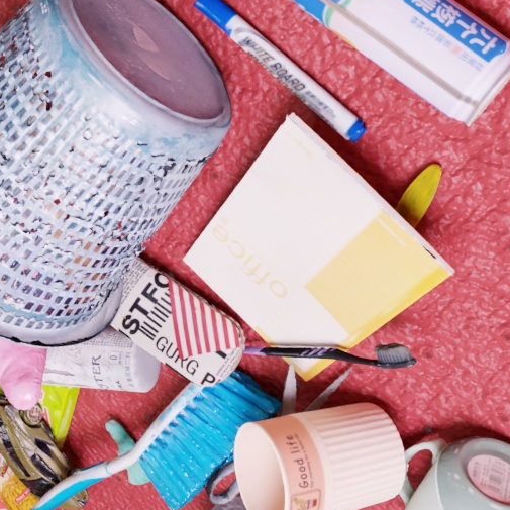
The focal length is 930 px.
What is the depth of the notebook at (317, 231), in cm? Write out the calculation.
Edges: (238, 181), (382, 327)
Actual span parallel to the image plane ≈ 14.8 cm
Span in pixels = √((382 − 238)² + (327 − 181)²) = 205 px
Depth = focal length × actual span / span in pixels = 930 × 14.8 / 205 = 67.1 cm
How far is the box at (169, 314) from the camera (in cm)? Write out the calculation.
Edges: (120, 286), (236, 368)
Actual span parallel to the image plane ≈ 11.8 cm
Span in pixels = √((236 − 120)² + (368 − 286)²) = 142 px
Depth = focal length × actual span / span in pixels = 930 × 11.8 / 142 = 77.3 cm
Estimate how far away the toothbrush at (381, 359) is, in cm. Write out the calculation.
Edges: (246, 354), (412, 354)
Actual span parallel to the image plane ≈ 12.7 cm
Span in pixels = 412 − 246 = 166 px
Depth = focal length × actual span / span in pixels = 930 × 12.7 / 166 = 71.2 cm
